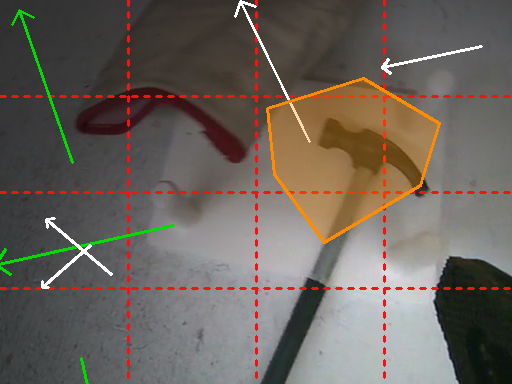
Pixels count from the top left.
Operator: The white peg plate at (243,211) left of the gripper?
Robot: No
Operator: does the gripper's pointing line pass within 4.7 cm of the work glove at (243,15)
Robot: Yes
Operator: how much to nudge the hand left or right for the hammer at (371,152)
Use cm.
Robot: 9.0 cm to the right
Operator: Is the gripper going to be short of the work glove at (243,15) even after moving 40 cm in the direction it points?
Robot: No
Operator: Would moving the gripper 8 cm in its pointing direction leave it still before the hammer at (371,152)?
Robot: Yes
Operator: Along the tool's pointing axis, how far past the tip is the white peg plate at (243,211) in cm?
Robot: About 15.3 cm
